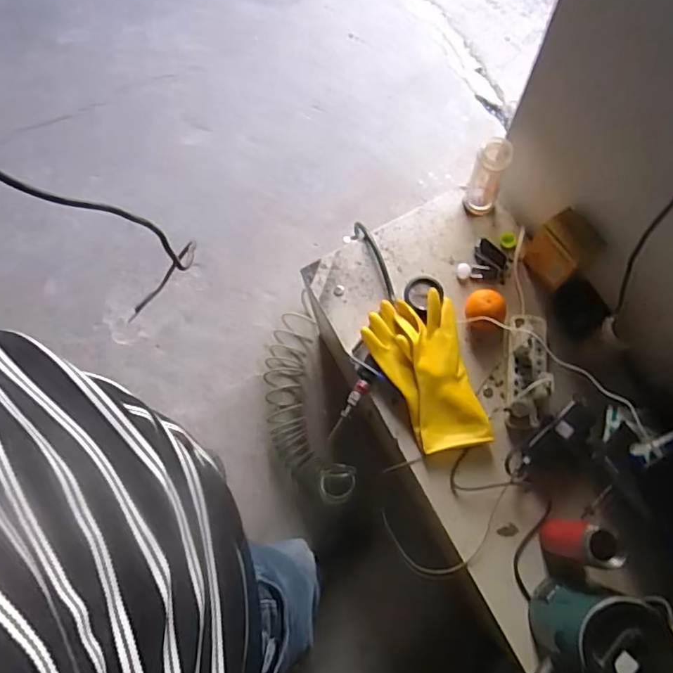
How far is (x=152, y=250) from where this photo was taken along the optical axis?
4.383 ft

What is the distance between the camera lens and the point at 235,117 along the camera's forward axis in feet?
4.842

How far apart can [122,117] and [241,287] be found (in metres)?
0.652

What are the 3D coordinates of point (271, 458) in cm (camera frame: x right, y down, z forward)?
(-14.3, 27.0, 118.6)

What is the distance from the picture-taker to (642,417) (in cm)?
82.0

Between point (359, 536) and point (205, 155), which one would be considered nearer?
point (359, 536)

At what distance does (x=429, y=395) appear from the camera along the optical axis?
878mm

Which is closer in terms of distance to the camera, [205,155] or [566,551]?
[566,551]

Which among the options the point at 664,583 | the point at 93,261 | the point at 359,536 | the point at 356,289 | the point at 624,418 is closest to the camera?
the point at 664,583

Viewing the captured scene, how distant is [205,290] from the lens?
1.327 m

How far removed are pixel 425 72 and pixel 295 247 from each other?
624 millimetres

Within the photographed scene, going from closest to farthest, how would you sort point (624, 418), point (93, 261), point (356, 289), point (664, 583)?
point (664, 583) → point (624, 418) → point (356, 289) → point (93, 261)

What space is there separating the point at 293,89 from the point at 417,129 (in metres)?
0.378

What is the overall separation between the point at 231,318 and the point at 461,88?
0.875 metres

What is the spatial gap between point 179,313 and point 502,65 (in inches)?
42.37

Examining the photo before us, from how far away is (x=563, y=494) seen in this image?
2.746ft

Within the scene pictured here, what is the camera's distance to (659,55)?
653 millimetres

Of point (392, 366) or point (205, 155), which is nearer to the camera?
point (392, 366)

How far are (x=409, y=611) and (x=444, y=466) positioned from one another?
1.138ft

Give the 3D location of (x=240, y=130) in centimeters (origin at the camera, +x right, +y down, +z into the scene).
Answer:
(-26.2, -56.1, 145.9)

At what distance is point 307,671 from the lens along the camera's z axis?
3.466 feet

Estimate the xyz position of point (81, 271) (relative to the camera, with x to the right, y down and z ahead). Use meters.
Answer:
(-0.688, -0.175, 1.448)

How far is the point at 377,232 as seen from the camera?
3.214ft
